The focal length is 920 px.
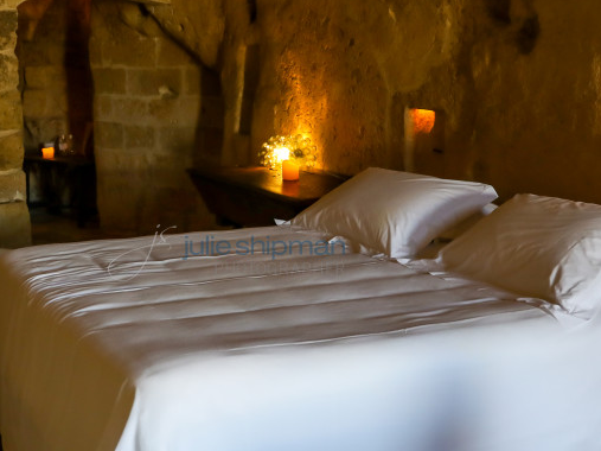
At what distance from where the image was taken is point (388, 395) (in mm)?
2049

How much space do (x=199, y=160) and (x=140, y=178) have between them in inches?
16.9

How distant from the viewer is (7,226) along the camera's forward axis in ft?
16.9

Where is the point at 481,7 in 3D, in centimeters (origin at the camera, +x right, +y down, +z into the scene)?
(70, -85, 371)

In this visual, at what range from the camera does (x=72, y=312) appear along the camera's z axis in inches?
92.0

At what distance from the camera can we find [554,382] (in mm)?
2259

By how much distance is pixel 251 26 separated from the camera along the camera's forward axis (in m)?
5.22

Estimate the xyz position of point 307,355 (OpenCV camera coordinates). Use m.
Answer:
(0.01, 0.28, 2.01)

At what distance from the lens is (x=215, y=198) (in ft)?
16.4

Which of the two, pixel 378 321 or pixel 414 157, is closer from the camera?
pixel 378 321

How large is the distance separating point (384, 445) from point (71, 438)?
72 centimetres

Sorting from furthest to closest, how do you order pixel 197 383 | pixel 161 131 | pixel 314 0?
pixel 161 131
pixel 314 0
pixel 197 383

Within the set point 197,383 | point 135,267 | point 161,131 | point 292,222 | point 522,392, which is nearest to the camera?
point 197,383

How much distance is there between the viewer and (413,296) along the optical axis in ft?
8.42

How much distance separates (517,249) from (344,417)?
92cm

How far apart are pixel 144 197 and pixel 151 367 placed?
14.6 ft

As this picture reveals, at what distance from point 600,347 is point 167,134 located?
4254 mm

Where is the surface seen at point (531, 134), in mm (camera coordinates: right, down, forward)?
(843, -331, 3474)

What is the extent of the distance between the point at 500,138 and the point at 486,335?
5.16 ft

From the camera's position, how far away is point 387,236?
10.2 ft

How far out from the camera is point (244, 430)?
190 centimetres

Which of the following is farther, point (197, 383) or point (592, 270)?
point (592, 270)
